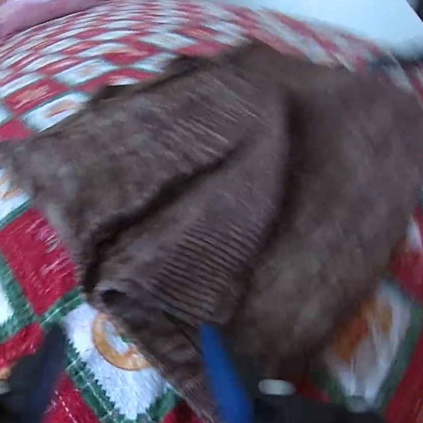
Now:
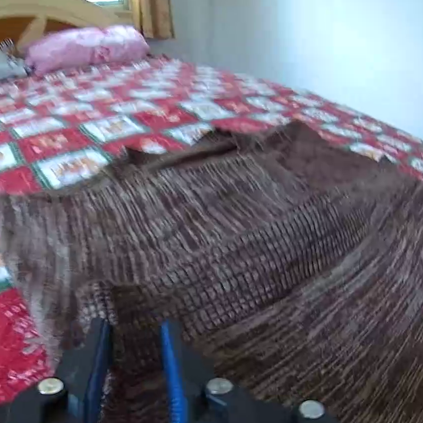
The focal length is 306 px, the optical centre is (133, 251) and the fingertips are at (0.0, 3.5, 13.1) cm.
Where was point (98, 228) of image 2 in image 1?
[86, 150]
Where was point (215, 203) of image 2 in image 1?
[182, 115]
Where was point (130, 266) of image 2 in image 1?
[117, 170]
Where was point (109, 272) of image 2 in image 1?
[103, 177]
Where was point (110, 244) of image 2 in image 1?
[98, 158]
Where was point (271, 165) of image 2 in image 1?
[229, 79]
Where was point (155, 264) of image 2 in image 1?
[138, 167]
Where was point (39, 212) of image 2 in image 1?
[39, 146]
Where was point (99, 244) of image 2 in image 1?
[89, 160]
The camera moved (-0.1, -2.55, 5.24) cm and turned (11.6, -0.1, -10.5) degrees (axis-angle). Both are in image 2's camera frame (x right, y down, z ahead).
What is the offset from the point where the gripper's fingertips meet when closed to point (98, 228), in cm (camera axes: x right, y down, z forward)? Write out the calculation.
Same point in image 1: (86, 150)
Lens distortion: too large to triangulate
Depth ≈ 21.7 cm
Right of the camera = (x − centre x) × depth / focal length = (98 − 133) × 21.7 / 306 = -2.5 cm
Down from the camera = (y − centre y) × depth / focal length = (228 − 251) × 21.7 / 306 = -1.6 cm
From the fingertips = (right, down, depth) − fingertips = (-2.5, -1.6, 21.7) − (0.0, 3.5, 13.1) = (-2.5, -5.1, 8.6) cm
Would the fingertips close on that exact spot? no
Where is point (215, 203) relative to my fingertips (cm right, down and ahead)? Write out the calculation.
Same point in image 1: (182, 115)
Lens distortion: too large to triangulate
Depth ≈ 23.7 cm
Right of the camera ≈ 6.5 cm
Down from the camera ≈ -3.9 cm
From the fingertips = (right, down, depth) − fingertips = (6.5, -3.9, 23.7) − (0.0, 3.5, 13.1) = (6.5, -7.4, 10.6) cm
Would the fingertips close on that exact spot? no
